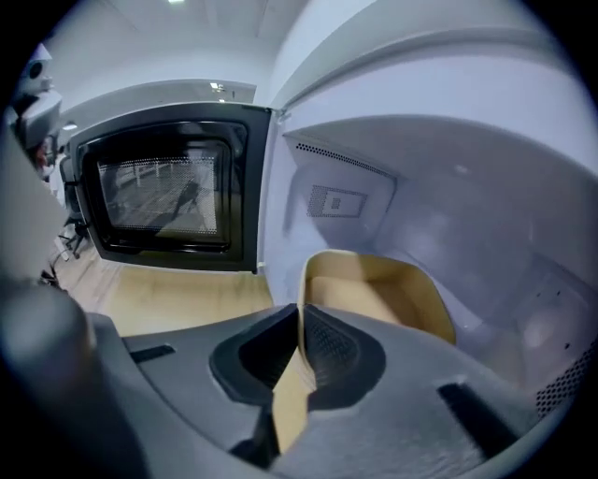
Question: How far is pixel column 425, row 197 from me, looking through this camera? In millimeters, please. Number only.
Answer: 228

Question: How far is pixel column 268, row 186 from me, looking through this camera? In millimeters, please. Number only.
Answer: 166

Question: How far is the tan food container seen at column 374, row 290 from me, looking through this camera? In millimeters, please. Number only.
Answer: 162

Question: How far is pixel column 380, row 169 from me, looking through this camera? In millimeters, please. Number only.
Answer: 232

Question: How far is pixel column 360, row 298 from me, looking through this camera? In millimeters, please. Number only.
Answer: 156

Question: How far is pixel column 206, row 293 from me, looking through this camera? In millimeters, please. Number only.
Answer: 195

